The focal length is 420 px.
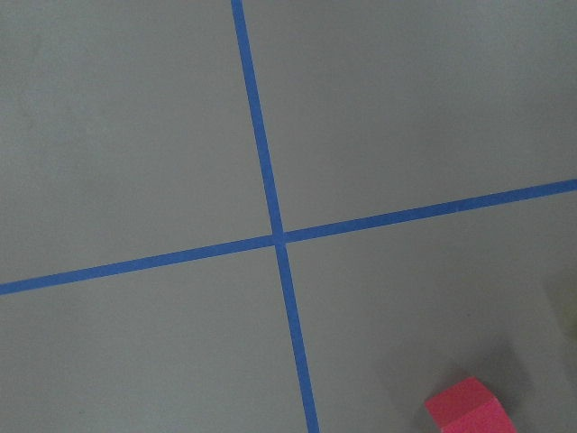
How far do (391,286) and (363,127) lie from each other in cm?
14.5

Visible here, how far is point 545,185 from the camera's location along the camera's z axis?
36.7 cm

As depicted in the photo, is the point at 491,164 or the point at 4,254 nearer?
the point at 491,164

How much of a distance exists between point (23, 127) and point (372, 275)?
355 millimetres

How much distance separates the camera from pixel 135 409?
0.382 metres

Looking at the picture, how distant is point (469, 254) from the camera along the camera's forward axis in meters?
0.369

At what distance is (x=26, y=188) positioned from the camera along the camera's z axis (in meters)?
0.395

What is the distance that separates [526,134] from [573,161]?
4.7cm

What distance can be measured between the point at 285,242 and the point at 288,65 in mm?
162

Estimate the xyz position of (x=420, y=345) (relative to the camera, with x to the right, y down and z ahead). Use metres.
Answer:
(0.117, 0.113, 0.369)

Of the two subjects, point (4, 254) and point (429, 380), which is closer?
point (429, 380)

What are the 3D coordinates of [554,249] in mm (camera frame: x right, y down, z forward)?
(232, 27, 365)

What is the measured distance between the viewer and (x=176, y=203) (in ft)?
1.266

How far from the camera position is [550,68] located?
0.370 m

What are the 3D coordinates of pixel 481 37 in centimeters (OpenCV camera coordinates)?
(17.3, -16.2, 37.4)

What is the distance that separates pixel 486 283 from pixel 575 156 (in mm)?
137

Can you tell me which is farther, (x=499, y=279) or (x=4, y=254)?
(x=4, y=254)

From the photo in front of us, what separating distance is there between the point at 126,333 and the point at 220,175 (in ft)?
0.554

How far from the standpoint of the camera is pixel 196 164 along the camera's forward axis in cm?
38.6

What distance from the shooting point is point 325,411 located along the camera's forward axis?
37.2cm

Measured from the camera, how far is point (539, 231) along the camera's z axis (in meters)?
0.366
